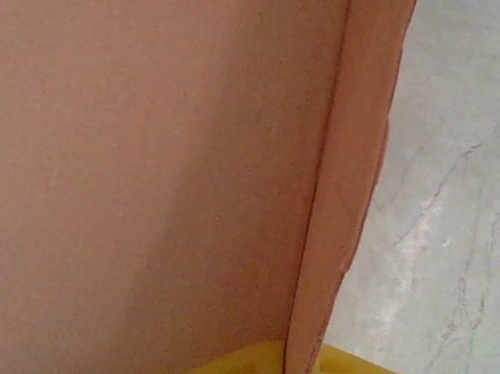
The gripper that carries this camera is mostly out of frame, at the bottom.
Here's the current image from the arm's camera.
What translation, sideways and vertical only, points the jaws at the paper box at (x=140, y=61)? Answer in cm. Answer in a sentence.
You point straight at the paper box after moving 2.8 cm left and 5.0 cm up.
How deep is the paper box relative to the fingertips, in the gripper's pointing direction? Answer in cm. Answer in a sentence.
Along where the gripper points, the separation between its tips and the paper box is 3.0 cm.
